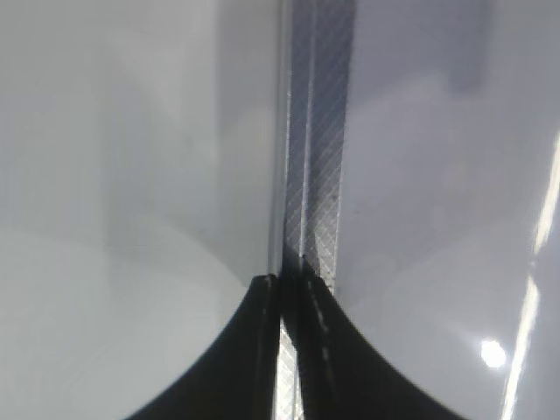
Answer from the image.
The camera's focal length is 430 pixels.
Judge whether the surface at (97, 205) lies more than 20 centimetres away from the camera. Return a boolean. False
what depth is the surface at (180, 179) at 12.4 centimetres
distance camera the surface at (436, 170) 13.4 centimetres
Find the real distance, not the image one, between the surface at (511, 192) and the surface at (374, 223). 4.6 centimetres
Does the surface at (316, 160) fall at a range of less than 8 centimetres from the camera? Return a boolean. False
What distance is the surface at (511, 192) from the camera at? 13.9 centimetres
